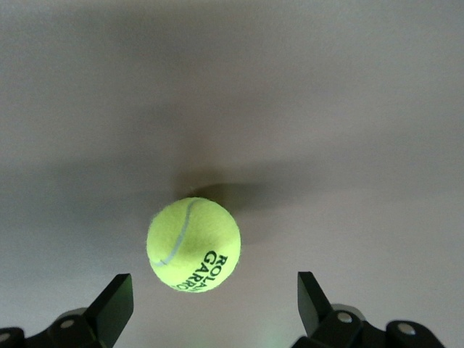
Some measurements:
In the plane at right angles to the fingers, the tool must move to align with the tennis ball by 0.5 inches left and 0.8 inches up.
